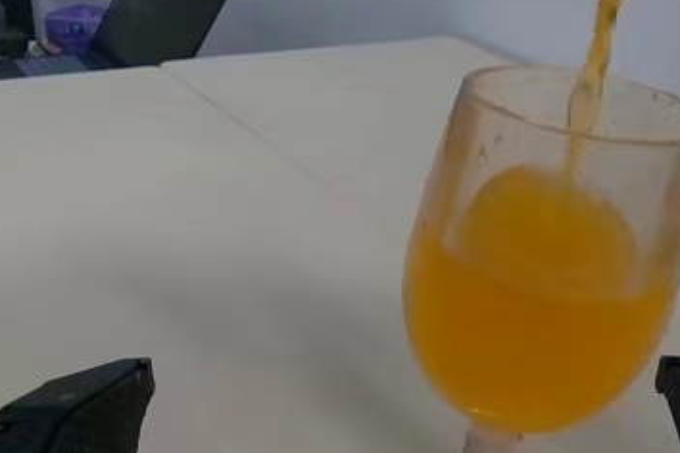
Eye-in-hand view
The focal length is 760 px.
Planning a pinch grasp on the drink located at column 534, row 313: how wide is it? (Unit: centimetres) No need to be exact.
Approx. 6 cm.
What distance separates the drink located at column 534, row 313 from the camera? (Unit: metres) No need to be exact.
Approx. 0.17 m.
